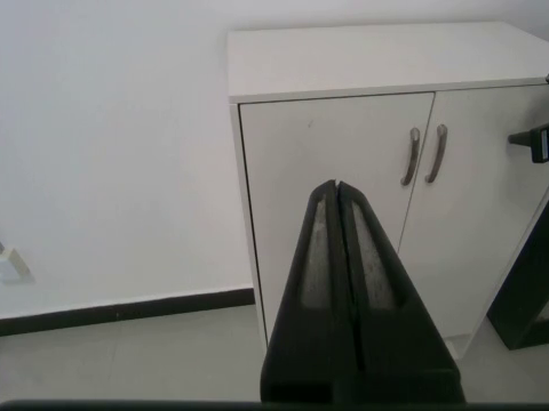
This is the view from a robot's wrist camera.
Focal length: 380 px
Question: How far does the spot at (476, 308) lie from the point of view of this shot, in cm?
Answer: 99.9

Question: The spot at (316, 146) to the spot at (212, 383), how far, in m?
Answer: 0.798

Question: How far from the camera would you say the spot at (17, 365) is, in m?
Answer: 1.110

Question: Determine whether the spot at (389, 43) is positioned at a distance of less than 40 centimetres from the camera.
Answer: nope

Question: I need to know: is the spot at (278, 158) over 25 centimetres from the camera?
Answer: yep

